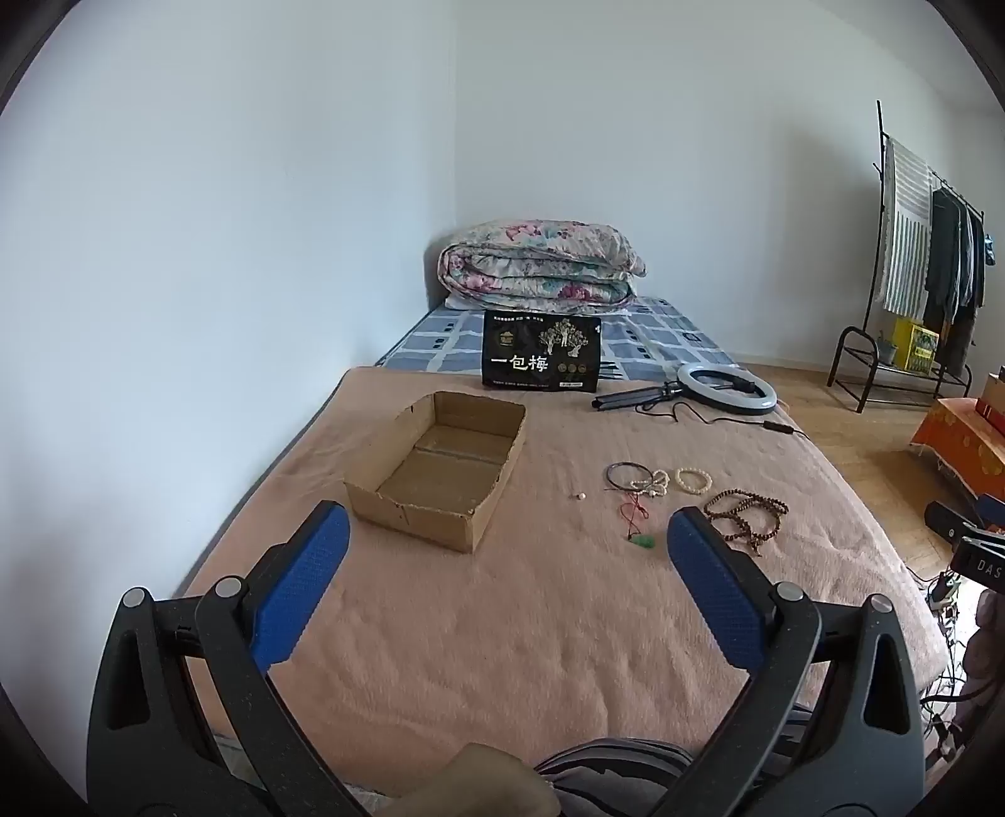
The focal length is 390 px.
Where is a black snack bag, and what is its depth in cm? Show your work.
Pixel: (528, 350)
Opposite edges: (482, 348), (600, 355)
Span in the image = √((600 − 482)² + (355 − 348)²) = 118 px
Actual span ≈ 23.4 cm
Depth = focal length × actual span ÷ span in the image = 390 × 23.4 ÷ 118 = 77.3 cm
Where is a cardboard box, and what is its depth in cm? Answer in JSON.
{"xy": [431, 475], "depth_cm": 52.9}
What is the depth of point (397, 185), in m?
0.970
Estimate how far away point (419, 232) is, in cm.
121.0
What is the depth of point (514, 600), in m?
0.356
